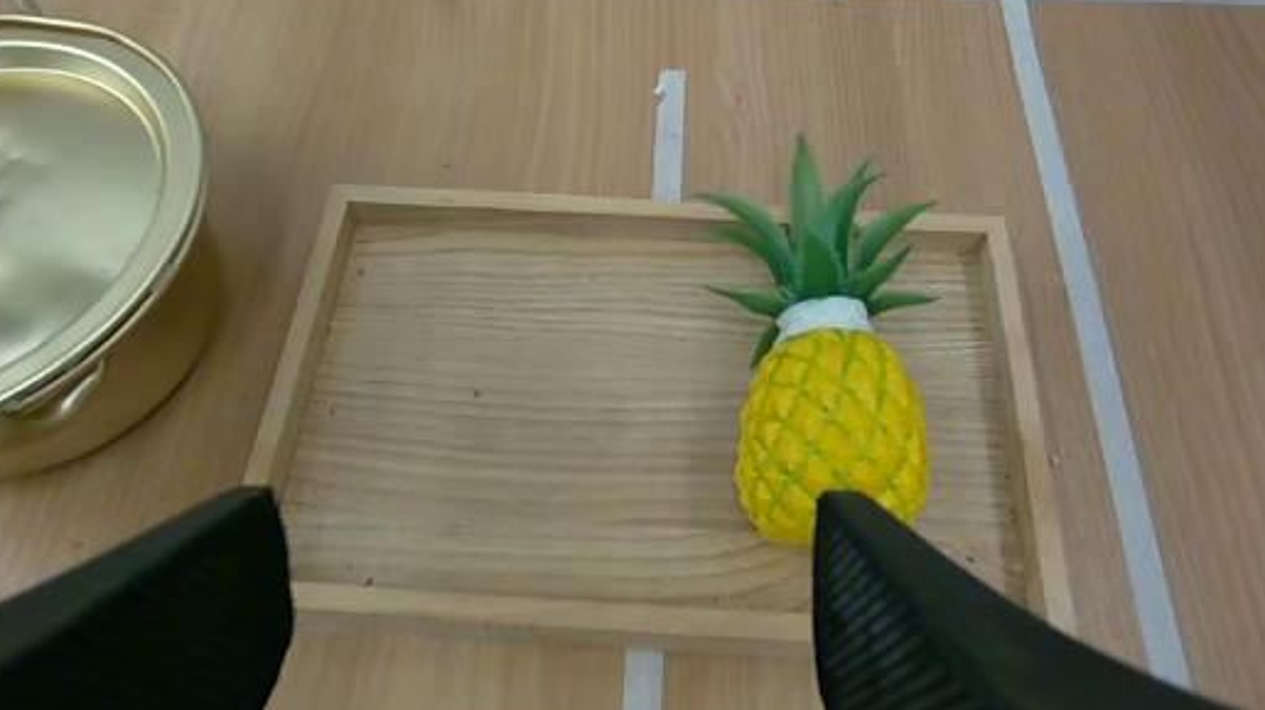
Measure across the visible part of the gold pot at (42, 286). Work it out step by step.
Physical size ~ 16.3 cm
Edge pixels: (40, 15), (40, 468)
Size in the image = 468 - 15 = 453 px
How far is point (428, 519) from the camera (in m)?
0.314
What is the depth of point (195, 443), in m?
0.337
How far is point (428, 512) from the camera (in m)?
0.315
